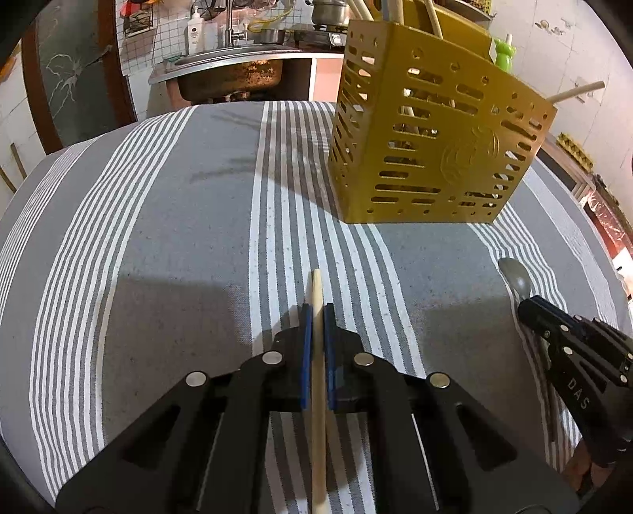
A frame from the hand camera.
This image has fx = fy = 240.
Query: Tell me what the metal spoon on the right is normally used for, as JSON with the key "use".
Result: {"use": "scooping, stirring or eating food"}
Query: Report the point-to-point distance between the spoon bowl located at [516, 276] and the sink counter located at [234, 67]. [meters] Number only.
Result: 0.991
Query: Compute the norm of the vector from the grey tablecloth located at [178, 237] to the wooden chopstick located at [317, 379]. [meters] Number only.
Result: 0.117
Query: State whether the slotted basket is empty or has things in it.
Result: has things in it
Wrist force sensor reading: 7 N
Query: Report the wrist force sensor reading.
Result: 7 N
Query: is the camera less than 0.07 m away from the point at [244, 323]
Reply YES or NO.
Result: NO
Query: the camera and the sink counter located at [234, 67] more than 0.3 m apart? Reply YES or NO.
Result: YES
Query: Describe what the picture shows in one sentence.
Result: A black gripper holds a thin wooden stick over a table with a grey and white striped cloth, with a yellow slotted basket and a metal spoon nearby and a sink in the background.
